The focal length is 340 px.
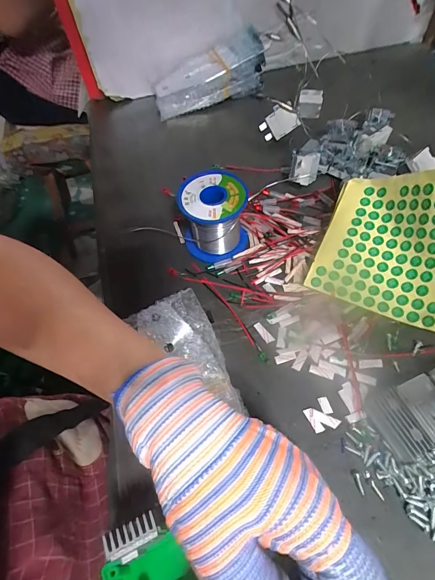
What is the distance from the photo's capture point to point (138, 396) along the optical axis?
6.35 inches

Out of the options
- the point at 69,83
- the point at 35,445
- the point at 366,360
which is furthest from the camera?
the point at 69,83

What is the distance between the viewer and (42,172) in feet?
3.527

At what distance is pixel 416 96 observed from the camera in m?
0.467

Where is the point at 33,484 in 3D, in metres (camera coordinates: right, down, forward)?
(-0.162, 0.171, 0.300)

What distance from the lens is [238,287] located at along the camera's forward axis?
331mm

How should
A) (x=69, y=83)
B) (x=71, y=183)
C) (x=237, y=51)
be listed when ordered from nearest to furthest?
(x=237, y=51), (x=69, y=83), (x=71, y=183)

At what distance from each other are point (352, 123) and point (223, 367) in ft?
1.129

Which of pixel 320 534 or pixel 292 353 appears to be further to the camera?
pixel 292 353

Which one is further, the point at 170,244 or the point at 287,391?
the point at 170,244

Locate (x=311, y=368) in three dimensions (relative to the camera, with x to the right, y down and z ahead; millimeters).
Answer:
(78, 65, 282)

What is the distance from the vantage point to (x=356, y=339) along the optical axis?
292mm

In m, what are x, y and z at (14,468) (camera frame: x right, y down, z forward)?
(-0.177, 0.156, 0.298)

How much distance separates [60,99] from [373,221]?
951 mm

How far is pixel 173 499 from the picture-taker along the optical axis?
14.3 cm

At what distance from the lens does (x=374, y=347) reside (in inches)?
11.37

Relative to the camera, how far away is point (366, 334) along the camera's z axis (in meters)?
0.294

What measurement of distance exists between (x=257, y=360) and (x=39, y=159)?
104.0 cm

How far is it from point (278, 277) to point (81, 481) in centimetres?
29.6

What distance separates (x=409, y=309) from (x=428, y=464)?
12.1cm

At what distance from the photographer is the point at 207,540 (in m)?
0.134

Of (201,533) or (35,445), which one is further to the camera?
(35,445)

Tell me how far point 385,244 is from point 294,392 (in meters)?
0.162
